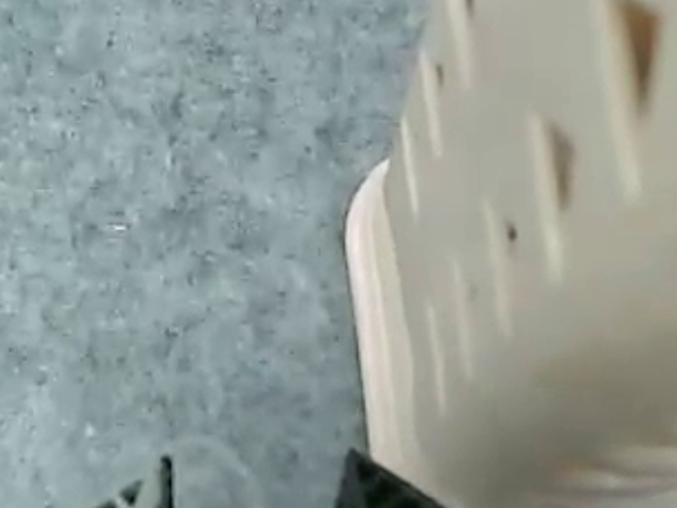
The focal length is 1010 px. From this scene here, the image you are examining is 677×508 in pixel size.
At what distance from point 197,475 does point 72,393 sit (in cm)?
2.3

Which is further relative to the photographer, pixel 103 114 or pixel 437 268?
pixel 103 114

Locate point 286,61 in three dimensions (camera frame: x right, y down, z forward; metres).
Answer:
(-0.009, -0.033, 0.175)

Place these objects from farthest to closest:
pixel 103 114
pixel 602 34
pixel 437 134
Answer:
pixel 103 114 → pixel 437 134 → pixel 602 34

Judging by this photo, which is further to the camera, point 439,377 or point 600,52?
point 439,377

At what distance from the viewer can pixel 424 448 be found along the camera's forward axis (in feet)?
0.451

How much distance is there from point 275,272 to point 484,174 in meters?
0.068

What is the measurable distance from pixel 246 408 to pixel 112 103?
0.057m

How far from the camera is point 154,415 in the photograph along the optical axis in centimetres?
15.4

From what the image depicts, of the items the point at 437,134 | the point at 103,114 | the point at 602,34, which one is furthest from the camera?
the point at 103,114

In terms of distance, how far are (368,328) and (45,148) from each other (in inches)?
2.42

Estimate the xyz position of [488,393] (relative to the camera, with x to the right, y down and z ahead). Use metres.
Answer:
(0.016, 0.014, 0.106)

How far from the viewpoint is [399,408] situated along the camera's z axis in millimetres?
144

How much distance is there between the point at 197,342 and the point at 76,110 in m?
0.045

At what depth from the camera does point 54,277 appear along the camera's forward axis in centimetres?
15.9

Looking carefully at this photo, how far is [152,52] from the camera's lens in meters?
0.174

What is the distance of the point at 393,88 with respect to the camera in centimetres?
17.5

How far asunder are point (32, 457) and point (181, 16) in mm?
79

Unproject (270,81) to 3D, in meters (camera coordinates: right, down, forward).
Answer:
(-0.012, -0.029, 0.173)

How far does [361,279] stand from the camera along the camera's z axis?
160 mm

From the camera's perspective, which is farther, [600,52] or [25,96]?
[25,96]

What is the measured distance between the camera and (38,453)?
0.494 ft

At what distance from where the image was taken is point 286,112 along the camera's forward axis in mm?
172
